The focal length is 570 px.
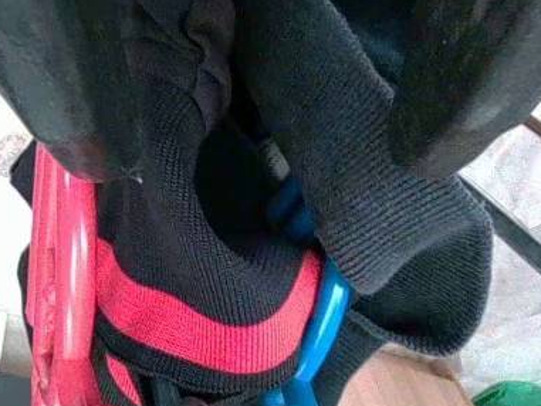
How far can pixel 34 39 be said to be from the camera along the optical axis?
0.194ft

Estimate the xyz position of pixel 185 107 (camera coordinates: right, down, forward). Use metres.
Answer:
(-0.017, -0.019, 0.112)

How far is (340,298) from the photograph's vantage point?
0.125 m

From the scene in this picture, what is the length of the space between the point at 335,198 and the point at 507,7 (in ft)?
0.174

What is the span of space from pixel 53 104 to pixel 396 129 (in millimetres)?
54

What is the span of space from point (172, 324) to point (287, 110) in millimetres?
53

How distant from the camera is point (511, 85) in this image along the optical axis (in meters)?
0.072

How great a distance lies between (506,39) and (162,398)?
99 mm

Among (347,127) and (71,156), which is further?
(347,127)

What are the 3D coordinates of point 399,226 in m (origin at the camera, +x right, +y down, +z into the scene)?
(0.024, 0.004, 0.109)

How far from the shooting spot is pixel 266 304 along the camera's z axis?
118mm

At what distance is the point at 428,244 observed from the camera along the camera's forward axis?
0.115 metres

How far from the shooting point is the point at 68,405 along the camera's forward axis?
0.112 m

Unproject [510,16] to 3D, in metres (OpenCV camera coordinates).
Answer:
(0.027, -0.021, 0.066)

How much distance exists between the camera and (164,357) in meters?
0.123

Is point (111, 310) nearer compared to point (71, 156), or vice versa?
point (71, 156)

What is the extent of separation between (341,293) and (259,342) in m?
0.021

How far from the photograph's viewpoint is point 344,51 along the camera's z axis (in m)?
0.112

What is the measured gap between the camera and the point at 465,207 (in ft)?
0.353

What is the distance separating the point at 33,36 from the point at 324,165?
0.218ft

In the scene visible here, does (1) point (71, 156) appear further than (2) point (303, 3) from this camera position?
No
